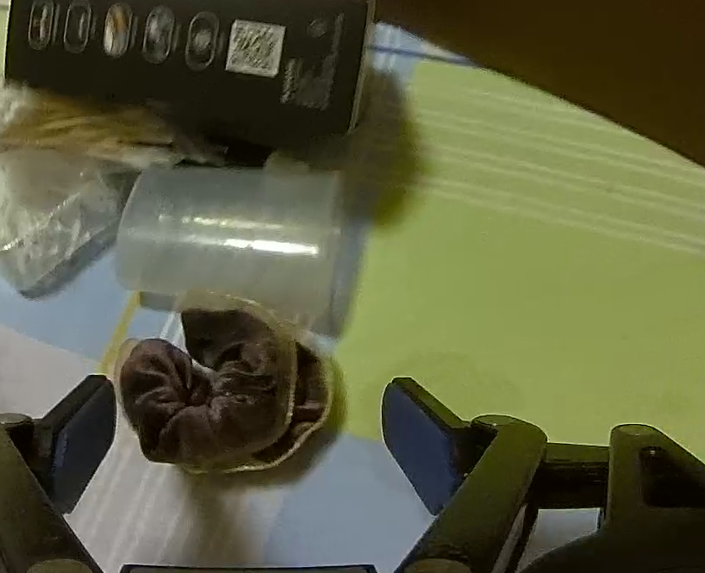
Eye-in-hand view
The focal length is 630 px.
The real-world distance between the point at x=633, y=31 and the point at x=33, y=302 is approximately 25.7 centimetres.
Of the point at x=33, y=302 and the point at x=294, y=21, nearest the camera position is the point at x=294, y=21.
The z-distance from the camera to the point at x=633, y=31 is 22.1 centimetres.
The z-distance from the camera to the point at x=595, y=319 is 22.7 centimetres.
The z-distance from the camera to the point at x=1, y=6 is 31.3 centimetres.
